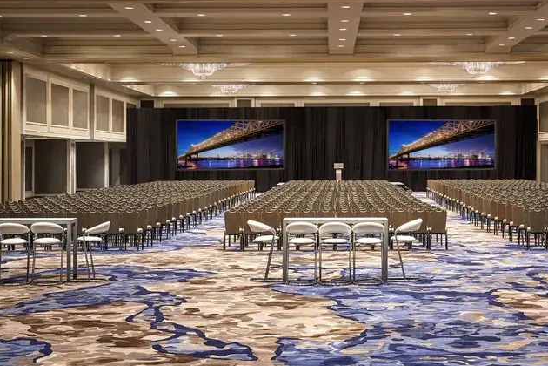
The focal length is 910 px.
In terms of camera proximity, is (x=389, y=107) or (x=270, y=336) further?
(x=389, y=107)

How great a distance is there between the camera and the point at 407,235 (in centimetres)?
1518

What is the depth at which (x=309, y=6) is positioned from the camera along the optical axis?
18525mm

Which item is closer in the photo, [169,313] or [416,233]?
[169,313]

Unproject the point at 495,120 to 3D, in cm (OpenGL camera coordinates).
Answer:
(973, 273, -3936)

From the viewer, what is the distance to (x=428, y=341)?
6.99m

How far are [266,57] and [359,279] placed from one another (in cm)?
1529

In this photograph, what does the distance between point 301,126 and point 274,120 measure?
1.23 m

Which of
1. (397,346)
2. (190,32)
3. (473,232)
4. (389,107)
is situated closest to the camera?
(397,346)

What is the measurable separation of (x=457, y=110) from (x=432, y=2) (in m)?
23.2

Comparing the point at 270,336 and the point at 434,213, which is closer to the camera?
the point at 270,336

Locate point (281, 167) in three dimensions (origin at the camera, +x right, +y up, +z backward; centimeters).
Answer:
(34, 68, -4046)

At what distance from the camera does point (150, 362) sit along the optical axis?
6.42 meters

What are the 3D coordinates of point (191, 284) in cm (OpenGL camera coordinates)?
(-92, -115, -1049)

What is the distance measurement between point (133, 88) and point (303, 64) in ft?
33.0

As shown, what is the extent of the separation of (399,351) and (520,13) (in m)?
13.5

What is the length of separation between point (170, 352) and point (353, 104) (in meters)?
35.6

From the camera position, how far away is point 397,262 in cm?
1265

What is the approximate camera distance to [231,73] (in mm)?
32604

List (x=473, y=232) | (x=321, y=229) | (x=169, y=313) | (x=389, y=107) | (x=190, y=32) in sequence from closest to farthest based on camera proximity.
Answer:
(x=169, y=313), (x=321, y=229), (x=473, y=232), (x=190, y=32), (x=389, y=107)

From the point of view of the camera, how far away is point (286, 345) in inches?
271

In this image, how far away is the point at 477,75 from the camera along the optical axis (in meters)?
27.3

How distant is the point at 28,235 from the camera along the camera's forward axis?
11.5m
